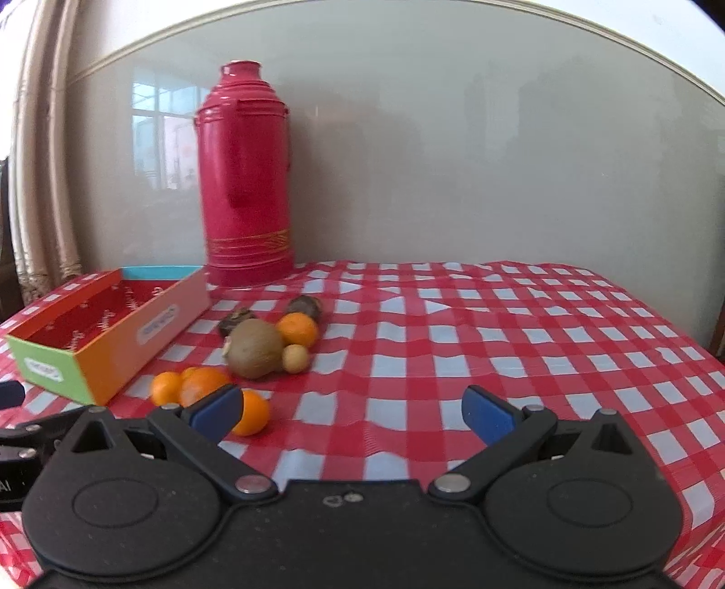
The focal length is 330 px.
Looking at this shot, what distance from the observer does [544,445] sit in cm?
7.5

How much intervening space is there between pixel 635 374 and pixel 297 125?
613mm

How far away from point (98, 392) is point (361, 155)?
0.520 meters

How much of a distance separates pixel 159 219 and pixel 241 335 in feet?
1.699

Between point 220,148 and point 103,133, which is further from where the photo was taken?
point 103,133

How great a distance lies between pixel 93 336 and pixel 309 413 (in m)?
0.320

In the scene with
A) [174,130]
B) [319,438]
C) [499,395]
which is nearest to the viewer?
[319,438]

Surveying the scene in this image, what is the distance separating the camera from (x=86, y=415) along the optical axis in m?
0.070

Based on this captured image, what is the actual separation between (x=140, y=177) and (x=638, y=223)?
3.537 feet

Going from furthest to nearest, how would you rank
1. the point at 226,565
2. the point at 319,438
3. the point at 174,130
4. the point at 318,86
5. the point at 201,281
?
the point at 174,130
the point at 318,86
the point at 201,281
the point at 319,438
the point at 226,565

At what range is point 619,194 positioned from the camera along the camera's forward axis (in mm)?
501

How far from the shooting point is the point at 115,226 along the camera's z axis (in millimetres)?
632

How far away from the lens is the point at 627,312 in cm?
36.2

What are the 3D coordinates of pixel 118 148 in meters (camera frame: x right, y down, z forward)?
(-0.529, -0.359, 0.561)

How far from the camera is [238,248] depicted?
470mm

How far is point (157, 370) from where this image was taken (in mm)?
284

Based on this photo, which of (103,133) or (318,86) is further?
(103,133)

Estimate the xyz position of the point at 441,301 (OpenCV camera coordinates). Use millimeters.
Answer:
(112, -9, 424)

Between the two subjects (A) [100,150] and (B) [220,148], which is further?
(A) [100,150]

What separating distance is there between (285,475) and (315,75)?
597mm

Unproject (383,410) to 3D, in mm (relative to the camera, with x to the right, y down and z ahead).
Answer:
(22, 75, 239)

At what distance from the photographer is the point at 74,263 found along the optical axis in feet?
2.030

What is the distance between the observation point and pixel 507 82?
1.509ft
